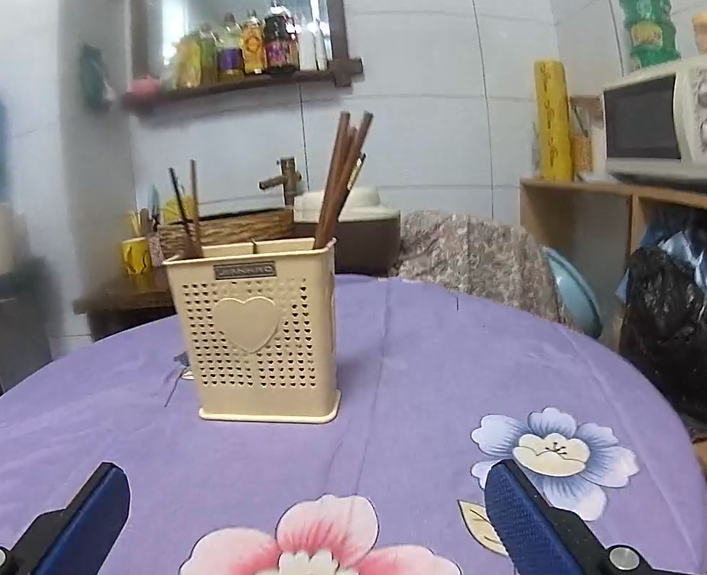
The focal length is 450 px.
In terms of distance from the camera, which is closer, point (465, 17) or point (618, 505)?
point (618, 505)

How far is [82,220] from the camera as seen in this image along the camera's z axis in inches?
41.13

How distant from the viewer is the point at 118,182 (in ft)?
4.08

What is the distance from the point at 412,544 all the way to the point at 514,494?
0.17 meters

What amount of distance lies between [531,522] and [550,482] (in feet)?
0.77

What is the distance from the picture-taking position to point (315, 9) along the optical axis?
1.24m

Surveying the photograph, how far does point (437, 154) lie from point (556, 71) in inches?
18.57

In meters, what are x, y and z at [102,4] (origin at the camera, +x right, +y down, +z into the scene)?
(-0.763, -0.950, 1.057)

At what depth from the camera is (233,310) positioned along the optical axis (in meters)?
0.36

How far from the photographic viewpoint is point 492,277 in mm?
962

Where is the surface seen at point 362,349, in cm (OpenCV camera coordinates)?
(1.1, 7.4, 53.3)

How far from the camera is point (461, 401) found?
40.2 cm

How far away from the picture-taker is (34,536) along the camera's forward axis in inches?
2.40

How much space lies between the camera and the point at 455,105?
1.32 m

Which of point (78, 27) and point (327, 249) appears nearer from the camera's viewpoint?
point (327, 249)

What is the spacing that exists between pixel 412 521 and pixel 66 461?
0.30 metres

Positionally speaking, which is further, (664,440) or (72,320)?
(72,320)

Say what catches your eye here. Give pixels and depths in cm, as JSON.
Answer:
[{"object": "cream perforated utensil holder", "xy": [261, 338], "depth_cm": 36.4}, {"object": "purple flowered cloth", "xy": [422, 378], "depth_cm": 45.5}]
